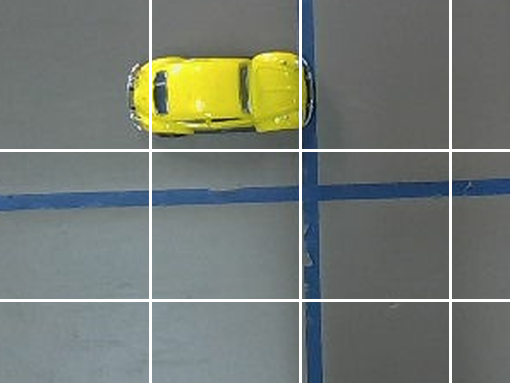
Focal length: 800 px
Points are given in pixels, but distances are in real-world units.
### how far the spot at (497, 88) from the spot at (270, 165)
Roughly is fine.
0.15 meters

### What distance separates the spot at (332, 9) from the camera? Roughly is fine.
0.50 meters

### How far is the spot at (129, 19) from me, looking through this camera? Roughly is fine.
0.51 meters

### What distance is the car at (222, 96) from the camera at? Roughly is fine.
0.47 meters

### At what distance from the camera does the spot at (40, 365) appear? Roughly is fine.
0.51 meters

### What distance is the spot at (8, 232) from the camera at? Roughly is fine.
0.51 meters

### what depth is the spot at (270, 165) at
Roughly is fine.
0.51 meters

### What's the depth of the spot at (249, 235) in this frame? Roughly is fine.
0.51 meters

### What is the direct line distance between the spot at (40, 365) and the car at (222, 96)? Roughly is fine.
0.21 meters

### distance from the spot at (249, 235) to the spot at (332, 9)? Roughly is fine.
0.15 meters

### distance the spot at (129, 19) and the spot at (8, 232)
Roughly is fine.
0.16 meters

